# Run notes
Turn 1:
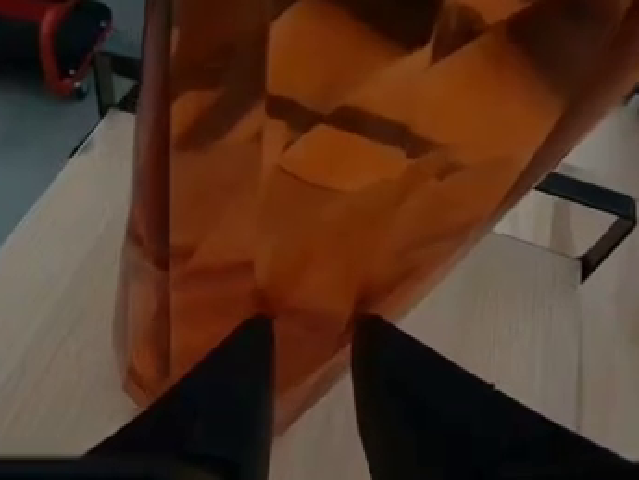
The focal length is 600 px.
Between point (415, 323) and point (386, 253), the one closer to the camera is point (386, 253).
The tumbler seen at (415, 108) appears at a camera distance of 8.8 cm.
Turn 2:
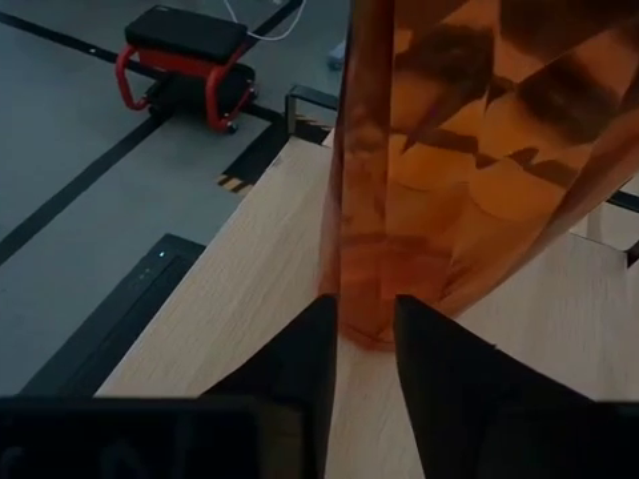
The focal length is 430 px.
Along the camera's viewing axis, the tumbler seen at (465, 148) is 10.6 cm out.
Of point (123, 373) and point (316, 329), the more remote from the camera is point (123, 373).
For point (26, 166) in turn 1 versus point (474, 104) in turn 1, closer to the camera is point (474, 104) in turn 1.
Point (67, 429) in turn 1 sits 16.2 cm from the camera.
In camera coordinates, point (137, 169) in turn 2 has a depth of 161.5 cm.
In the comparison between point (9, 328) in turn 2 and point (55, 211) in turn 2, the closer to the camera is point (9, 328) in turn 2.
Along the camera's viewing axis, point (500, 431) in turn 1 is 6.6 cm out.
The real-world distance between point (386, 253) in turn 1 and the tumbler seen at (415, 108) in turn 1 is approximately 2.6 cm.
